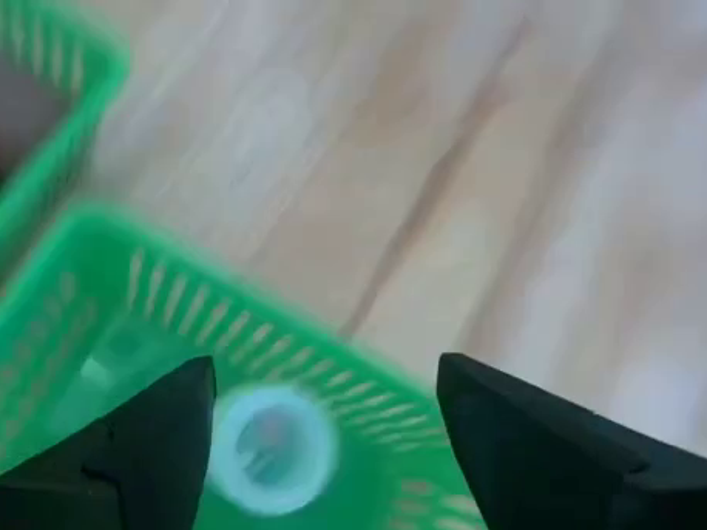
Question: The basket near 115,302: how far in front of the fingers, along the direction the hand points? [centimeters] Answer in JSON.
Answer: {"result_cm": 6.6}

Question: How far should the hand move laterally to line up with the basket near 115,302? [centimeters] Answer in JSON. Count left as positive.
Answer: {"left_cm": 6.9}

